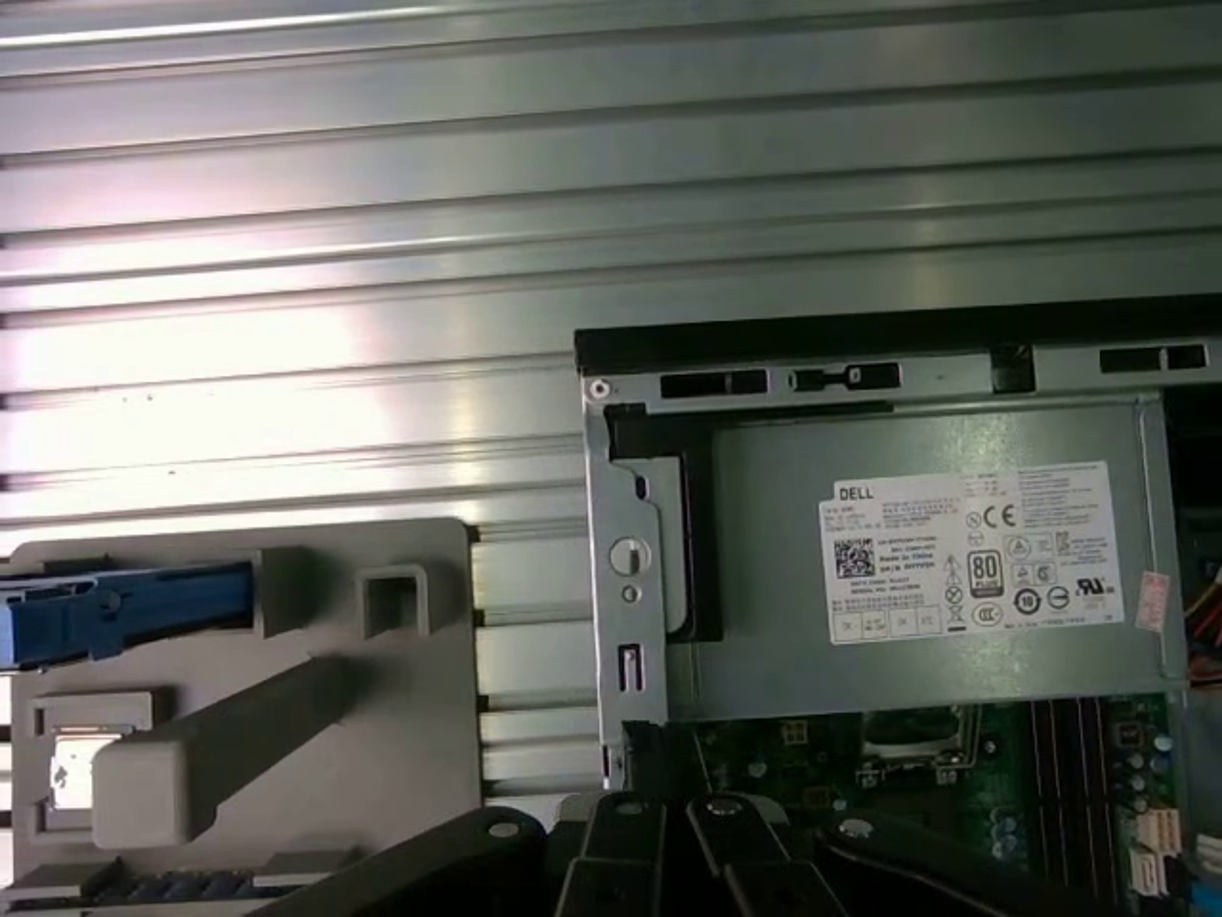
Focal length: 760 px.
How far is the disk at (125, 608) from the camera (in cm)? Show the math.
Real size ≈ 2.4 cm
Edge pixels: (123, 572), (129, 648)
Size in the image = √((129 - 123)² + (648 - 572)²) = 76 px
Distance = focal length × real size / size in the image = 760 × 2.4 / 76 = 24.0 cm
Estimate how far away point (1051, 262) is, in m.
0.36
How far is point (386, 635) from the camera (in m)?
0.35
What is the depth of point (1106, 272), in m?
0.36
